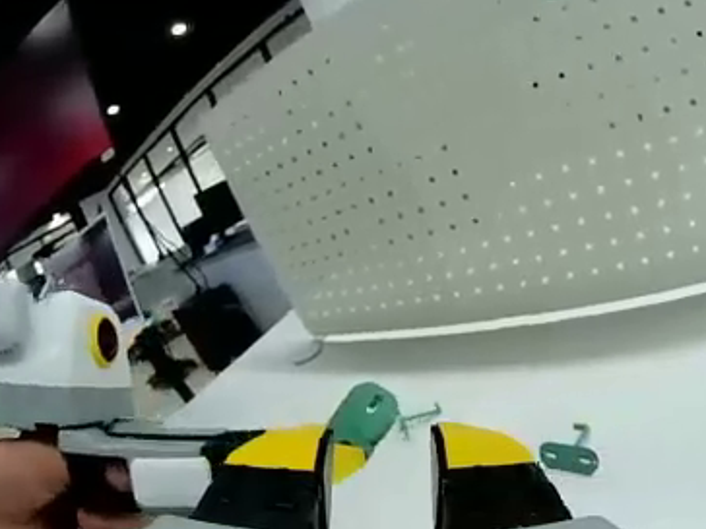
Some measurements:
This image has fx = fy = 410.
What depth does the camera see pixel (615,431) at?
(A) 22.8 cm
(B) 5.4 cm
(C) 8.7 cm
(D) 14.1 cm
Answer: (A)
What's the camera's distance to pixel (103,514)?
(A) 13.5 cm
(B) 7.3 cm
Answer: (A)
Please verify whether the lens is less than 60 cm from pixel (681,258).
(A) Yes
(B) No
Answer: (A)
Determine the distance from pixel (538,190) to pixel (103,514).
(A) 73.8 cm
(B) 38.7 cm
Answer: (B)
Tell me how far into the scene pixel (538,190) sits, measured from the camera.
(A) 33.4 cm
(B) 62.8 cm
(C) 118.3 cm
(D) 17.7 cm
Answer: (A)
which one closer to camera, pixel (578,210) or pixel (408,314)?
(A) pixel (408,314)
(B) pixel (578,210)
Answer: (B)
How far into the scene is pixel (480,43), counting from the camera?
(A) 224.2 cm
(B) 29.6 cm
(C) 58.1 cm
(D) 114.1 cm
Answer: (B)
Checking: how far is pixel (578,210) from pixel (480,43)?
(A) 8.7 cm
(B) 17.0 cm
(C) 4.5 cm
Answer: (B)
